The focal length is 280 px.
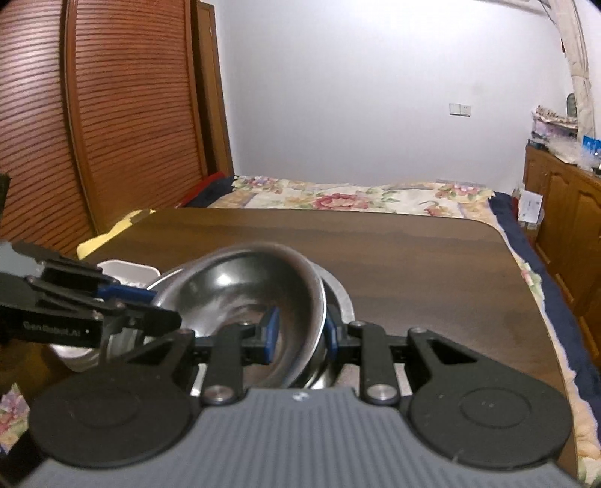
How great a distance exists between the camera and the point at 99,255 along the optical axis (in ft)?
1.289

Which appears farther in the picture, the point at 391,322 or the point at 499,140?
the point at 499,140

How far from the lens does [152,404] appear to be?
47 millimetres

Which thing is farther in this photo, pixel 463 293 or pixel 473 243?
pixel 473 243

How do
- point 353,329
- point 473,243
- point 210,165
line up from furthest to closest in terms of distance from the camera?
point 210,165, point 473,243, point 353,329

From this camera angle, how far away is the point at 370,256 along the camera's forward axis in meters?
0.316

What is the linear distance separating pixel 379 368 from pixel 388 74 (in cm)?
211.1

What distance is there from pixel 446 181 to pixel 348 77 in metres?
1.065

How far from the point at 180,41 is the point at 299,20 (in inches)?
44.84

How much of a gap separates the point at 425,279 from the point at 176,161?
1239 millimetres

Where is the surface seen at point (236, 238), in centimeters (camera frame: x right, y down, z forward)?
(-9.5, -1.2, 38.8)

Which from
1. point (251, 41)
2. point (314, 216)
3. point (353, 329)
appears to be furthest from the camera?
point (251, 41)

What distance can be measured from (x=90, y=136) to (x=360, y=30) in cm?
186.0

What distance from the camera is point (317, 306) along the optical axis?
13.8cm

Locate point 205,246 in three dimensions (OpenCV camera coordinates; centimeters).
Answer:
(-14.0, -0.2, 37.8)

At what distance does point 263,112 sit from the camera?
6.890 feet

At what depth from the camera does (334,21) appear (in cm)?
155.3

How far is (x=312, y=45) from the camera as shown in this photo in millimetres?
1704

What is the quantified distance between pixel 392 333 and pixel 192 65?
4.845 ft

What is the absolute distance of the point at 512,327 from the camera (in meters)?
0.187

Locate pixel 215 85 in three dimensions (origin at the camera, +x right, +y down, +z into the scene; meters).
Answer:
(-0.741, -1.359, 1.966)

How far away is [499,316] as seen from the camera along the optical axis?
201 mm

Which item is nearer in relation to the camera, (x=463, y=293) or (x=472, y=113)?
(x=463, y=293)
